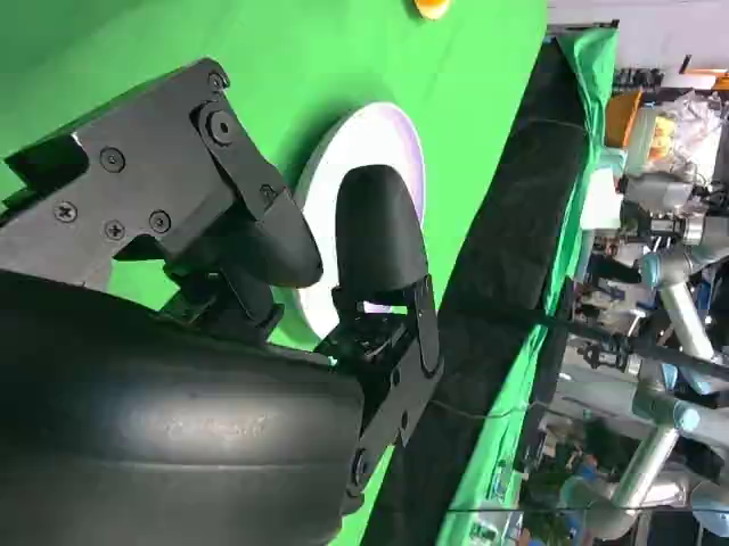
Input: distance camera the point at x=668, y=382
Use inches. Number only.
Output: 32.1
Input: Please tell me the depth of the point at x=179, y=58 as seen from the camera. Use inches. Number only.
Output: 8.1
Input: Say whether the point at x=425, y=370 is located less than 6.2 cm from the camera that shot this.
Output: no
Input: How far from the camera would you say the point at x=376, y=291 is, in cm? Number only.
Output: 10.7
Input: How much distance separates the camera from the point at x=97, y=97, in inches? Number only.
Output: 7.2
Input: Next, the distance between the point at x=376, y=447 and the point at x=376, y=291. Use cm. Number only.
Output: 3.6
